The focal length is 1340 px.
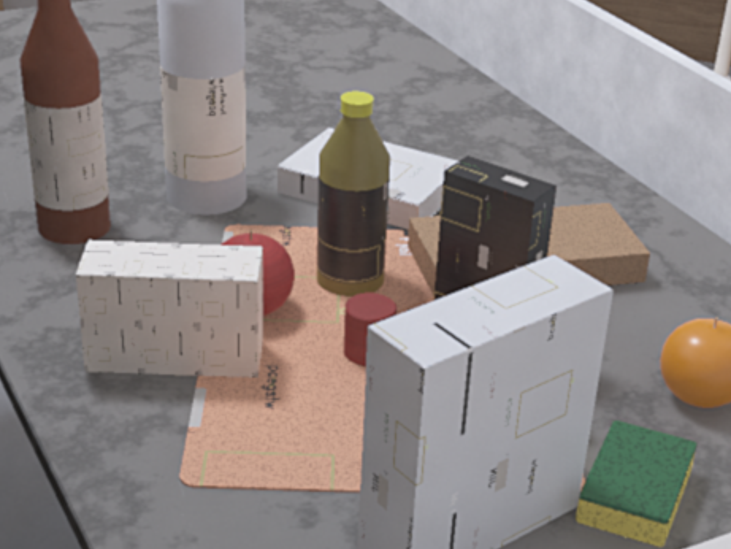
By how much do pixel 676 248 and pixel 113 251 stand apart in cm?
60.8

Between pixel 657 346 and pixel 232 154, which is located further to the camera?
pixel 232 154

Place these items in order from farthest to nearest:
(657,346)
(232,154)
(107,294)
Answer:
1. (232,154)
2. (657,346)
3. (107,294)

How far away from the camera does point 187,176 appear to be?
4.707 ft

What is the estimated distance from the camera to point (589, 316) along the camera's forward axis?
949 mm

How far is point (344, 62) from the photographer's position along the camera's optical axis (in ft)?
6.05

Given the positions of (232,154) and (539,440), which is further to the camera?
(232,154)

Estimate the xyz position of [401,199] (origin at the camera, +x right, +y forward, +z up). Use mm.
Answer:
(39, 1428, 80)

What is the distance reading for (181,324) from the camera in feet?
3.81

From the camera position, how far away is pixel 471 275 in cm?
121.7

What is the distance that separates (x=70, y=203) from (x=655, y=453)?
64.2 cm

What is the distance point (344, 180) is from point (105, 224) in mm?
296

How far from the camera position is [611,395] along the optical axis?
1.19m

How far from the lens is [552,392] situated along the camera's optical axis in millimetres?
963

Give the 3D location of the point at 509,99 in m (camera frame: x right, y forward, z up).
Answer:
(0.187, 1.759, 0.227)

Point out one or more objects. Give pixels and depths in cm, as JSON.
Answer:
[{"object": "bottle", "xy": [352, 202], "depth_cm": 126.3}, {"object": "box", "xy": [478, 419], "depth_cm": 92.0}, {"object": "sponge", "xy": [636, 483], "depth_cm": 104.2}]

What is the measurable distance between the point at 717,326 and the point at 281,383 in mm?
383

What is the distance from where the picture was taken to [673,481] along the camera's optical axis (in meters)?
1.04
